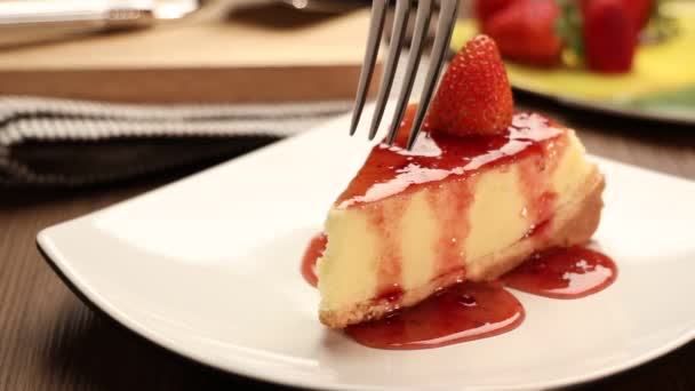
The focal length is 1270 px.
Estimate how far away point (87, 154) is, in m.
0.492
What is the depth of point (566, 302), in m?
0.388
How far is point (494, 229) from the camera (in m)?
0.412
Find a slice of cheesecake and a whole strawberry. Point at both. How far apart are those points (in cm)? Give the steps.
Slice of cheesecake: pixel (455, 198), depth ~ 39.5 cm
Whole strawberry: pixel (473, 93), depth ~ 40.5 cm
Offset in the image plane ~ 3.4 cm
Depth offset = 40.5 - 39.5 = 1.0 cm
Distance = sqrt(offset in the image plane**2 + depth offset**2) = sqrt(3.4**2 + 1.0**2) = 3.5 cm
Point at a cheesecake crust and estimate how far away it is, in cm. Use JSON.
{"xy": [495, 263], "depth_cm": 41.2}
